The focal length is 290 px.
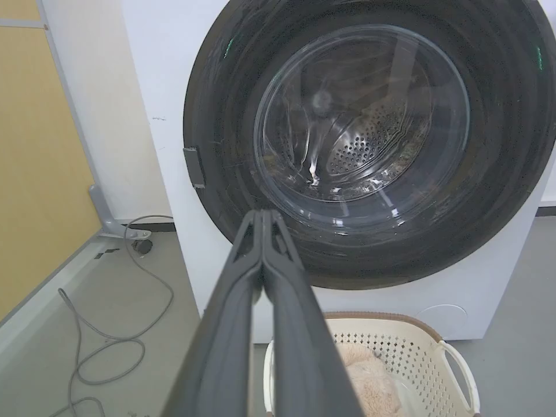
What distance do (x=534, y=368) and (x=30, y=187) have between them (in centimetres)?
131.6

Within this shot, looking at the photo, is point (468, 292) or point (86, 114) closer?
point (468, 292)

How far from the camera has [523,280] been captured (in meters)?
0.794

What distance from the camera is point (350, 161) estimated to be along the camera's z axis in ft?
1.582

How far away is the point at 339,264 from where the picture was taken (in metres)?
0.488

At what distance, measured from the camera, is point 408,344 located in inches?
21.45

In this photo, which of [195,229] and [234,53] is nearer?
[234,53]

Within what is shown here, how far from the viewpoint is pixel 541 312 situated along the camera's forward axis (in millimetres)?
698

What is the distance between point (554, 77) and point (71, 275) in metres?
1.274

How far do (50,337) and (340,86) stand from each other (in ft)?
3.101

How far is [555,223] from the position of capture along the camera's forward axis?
100.4 cm

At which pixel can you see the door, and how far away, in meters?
[365,134], 0.458 meters

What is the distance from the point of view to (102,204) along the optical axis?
3.442 ft

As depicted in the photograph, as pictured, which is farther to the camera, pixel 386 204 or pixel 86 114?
pixel 86 114

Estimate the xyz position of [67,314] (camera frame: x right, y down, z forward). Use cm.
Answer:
(-62.4, 31.4, 81.2)

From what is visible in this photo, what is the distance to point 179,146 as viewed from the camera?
425 mm

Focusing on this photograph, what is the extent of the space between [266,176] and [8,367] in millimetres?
819

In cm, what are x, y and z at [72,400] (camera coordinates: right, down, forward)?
(-44.6, 41.7, 58.8)
